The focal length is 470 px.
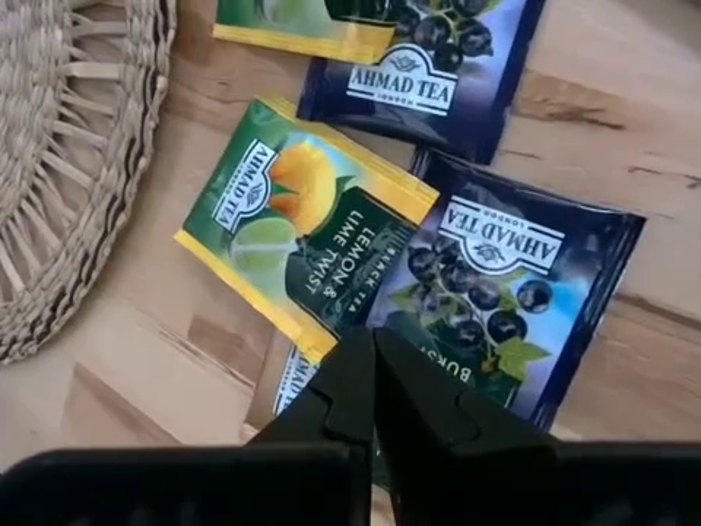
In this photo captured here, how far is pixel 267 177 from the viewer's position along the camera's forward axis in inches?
6.21

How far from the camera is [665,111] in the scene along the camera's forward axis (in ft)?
0.387

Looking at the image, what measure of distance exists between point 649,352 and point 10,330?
0.259 metres

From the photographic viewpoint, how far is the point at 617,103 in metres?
0.122

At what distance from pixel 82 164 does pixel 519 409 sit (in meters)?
0.186

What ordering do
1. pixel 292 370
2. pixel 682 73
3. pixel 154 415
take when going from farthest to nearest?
pixel 154 415
pixel 292 370
pixel 682 73

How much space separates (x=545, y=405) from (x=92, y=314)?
0.598ft

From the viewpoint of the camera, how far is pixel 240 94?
16.5 cm

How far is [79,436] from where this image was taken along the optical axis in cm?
21.6

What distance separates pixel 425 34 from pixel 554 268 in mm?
72

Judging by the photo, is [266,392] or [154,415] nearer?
[266,392]

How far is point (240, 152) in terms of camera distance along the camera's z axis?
162mm

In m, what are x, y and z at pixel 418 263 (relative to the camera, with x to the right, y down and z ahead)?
(0.020, 0.000, 0.140)

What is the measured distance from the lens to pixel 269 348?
0.165m

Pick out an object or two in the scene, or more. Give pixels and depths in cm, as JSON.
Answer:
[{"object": "navy blackcurrant sachet", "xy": [508, 298], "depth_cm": 13.1}, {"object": "yellow lemon-lime sachet", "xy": [301, 227], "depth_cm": 15.3}]

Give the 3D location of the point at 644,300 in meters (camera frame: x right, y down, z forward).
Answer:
(0.074, 0.009, 0.123)

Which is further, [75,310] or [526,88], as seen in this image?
[75,310]

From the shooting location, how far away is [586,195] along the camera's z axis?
0.126 m
